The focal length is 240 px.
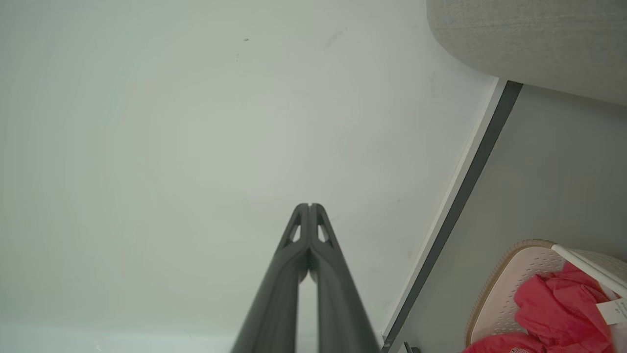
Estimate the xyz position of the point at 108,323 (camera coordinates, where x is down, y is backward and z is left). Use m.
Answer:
(0.488, -0.771, 0.681)

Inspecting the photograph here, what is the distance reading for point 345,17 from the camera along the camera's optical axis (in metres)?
0.422

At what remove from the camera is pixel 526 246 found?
33.2 centimetres

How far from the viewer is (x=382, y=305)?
0.808 metres

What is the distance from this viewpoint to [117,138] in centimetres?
48.9

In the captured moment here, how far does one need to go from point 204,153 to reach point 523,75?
54.7 cm

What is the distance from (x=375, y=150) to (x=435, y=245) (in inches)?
13.99

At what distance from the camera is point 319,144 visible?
532 millimetres

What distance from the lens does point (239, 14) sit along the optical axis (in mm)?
411

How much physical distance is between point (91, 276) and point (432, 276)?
1001 millimetres

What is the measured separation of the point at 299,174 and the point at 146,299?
2.080 feet

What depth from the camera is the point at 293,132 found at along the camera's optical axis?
0.517 m

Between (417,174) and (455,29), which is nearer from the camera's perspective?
(455,29)

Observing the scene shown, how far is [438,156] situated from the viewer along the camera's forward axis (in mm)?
558

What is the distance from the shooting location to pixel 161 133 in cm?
49.6

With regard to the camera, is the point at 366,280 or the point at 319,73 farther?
the point at 366,280

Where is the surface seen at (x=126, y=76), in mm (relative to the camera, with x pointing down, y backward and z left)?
(-192, -438, 347)

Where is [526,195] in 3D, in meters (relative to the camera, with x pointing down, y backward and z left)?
(0.033, -0.452, -0.422)

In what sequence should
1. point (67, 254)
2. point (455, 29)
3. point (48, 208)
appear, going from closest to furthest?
1. point (455, 29)
2. point (48, 208)
3. point (67, 254)

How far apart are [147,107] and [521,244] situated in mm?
691

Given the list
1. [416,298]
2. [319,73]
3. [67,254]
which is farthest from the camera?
[416,298]

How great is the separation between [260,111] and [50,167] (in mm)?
486

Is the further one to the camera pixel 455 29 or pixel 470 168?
pixel 470 168
